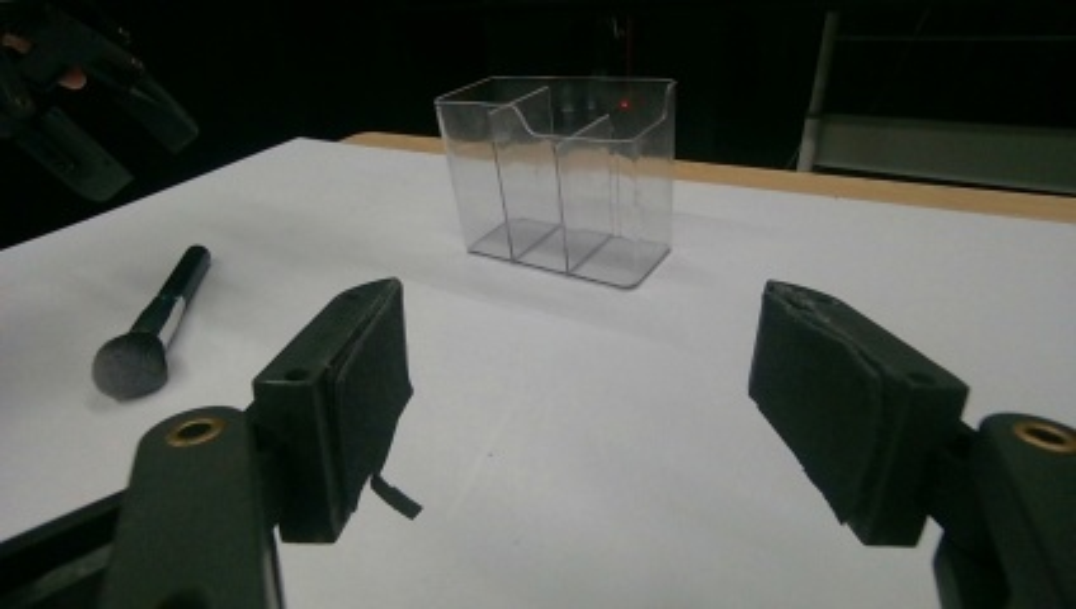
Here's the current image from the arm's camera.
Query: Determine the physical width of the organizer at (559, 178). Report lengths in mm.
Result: Approximately 132 mm
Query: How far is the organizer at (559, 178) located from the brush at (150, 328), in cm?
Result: Approximately 23.9 cm
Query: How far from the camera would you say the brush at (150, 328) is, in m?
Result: Approximately 0.302 m
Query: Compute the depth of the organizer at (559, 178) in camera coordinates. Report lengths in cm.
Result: Approximately 29.5 cm
